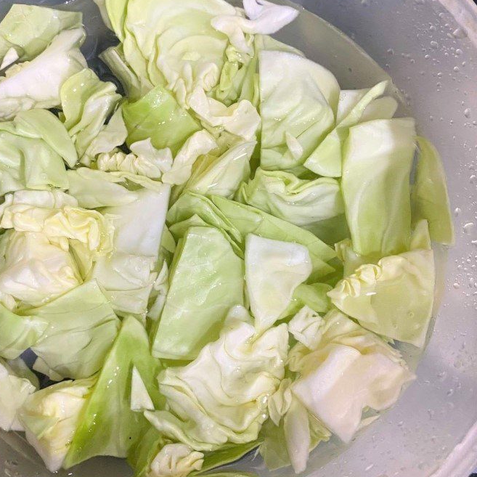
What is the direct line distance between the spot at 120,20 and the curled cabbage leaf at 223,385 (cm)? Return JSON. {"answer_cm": 17.1}
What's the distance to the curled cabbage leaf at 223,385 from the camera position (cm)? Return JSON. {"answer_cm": 34.6}
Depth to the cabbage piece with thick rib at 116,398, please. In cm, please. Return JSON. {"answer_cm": 34.4}
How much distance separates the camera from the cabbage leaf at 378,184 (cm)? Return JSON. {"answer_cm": 35.8}
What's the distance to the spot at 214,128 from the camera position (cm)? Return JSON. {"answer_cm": 36.6}
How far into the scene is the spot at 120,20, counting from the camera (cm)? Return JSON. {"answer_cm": 37.6}
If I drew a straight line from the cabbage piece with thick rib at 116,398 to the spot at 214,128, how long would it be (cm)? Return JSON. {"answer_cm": 12.5}
